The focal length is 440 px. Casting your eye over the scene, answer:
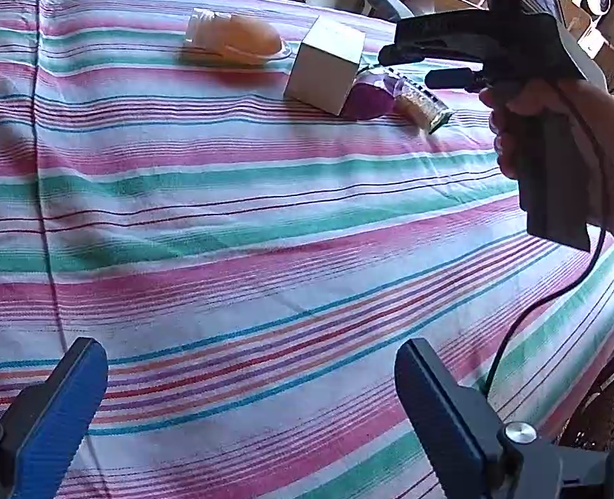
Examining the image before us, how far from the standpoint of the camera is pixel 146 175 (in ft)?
0.749

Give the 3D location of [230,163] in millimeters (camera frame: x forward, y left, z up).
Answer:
(263, 47, 53)

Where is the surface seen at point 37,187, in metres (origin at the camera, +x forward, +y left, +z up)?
(0.194, 0.139, 0.031)

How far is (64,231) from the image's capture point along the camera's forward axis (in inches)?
7.36

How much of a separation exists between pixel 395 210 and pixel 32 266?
234mm

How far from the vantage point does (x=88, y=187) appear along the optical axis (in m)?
0.206

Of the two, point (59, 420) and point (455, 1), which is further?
point (455, 1)

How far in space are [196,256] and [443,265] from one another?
0.549ft

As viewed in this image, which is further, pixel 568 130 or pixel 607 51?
pixel 607 51

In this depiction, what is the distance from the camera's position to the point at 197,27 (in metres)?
0.319

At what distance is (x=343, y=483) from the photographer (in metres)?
0.170

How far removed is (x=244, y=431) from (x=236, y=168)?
0.520 ft

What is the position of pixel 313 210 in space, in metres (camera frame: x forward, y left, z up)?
(0.268, -0.004, 0.024)

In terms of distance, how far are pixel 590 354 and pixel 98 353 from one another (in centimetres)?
37.1

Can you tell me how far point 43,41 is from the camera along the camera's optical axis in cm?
27.1

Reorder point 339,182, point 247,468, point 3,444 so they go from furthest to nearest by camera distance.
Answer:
point 339,182 > point 247,468 > point 3,444

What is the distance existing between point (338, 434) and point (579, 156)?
20.1cm

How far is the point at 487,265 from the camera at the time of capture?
31.1 centimetres

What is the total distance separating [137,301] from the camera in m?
0.184

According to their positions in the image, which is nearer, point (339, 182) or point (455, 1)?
point (339, 182)

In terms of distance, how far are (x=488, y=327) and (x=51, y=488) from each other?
265 millimetres

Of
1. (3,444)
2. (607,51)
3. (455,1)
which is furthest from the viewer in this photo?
(607,51)

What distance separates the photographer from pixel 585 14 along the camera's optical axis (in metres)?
1.668
